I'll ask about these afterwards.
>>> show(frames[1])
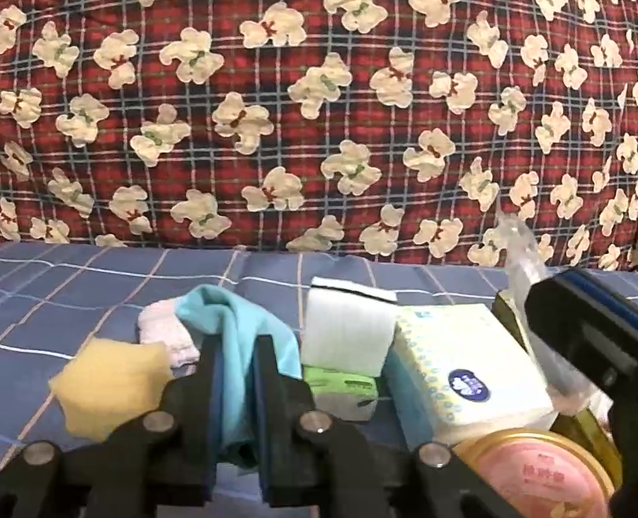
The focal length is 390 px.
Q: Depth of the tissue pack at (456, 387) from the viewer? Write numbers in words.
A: twenty centimetres
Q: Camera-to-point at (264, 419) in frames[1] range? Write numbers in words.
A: eight centimetres
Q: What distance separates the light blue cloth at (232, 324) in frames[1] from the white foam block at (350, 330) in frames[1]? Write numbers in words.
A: thirteen centimetres
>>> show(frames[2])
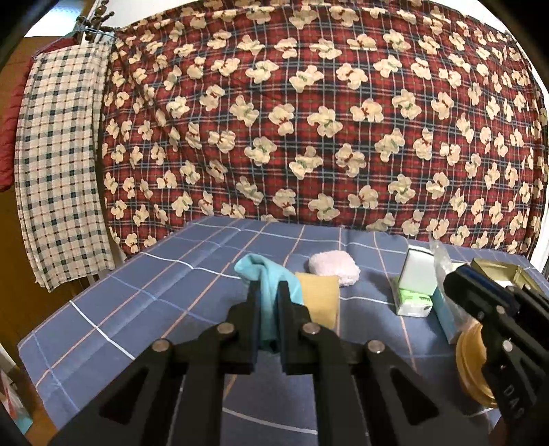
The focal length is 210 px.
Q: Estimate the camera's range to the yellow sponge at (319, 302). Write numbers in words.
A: twenty centimetres
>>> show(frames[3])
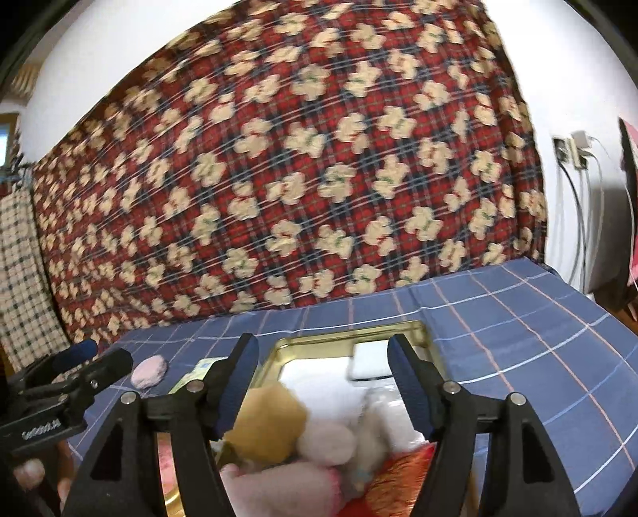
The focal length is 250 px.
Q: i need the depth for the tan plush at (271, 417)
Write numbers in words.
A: sixteen centimetres
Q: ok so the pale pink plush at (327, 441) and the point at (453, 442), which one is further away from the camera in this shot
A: the pale pink plush at (327, 441)
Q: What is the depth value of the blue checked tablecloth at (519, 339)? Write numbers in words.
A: twenty-five centimetres
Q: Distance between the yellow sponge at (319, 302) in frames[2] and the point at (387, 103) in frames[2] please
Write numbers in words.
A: forty-four centimetres
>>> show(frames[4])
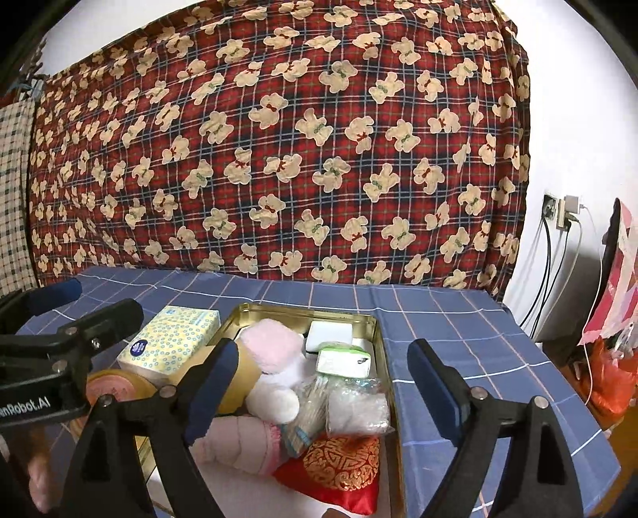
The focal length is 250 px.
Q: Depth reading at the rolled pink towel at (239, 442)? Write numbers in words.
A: fourteen centimetres
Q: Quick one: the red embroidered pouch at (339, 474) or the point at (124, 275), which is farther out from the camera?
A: the point at (124, 275)
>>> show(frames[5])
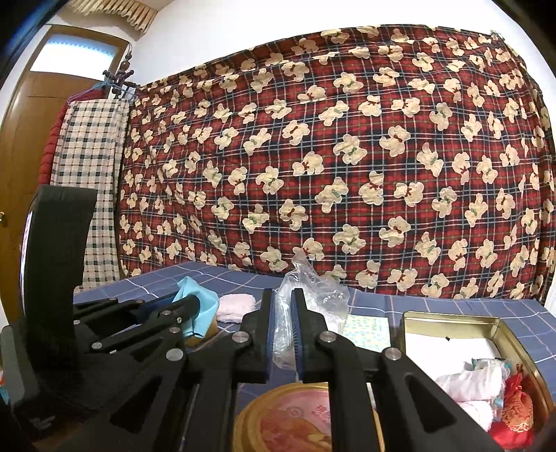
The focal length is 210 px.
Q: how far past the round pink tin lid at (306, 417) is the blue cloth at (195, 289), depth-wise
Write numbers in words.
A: seven centimetres
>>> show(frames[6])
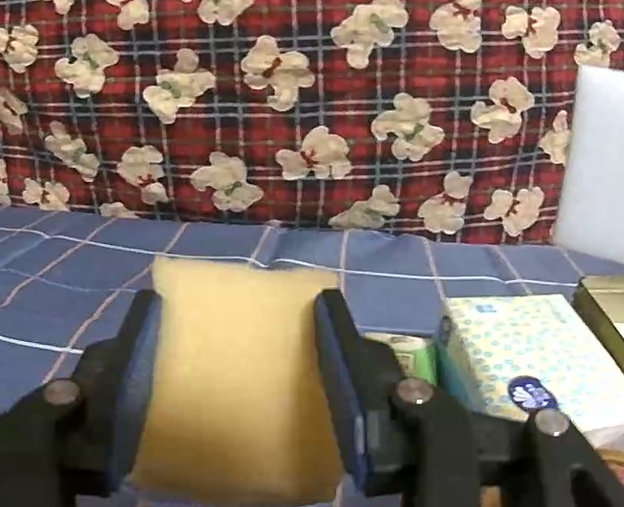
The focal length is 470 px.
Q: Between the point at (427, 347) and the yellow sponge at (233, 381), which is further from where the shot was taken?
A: the point at (427, 347)
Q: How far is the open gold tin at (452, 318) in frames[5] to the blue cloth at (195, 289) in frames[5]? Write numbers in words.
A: thirty-six centimetres
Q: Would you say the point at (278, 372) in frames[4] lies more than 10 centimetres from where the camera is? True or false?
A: true
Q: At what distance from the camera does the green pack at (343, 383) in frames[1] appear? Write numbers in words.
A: twenty-four centimetres
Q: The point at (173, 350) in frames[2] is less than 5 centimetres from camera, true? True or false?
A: false
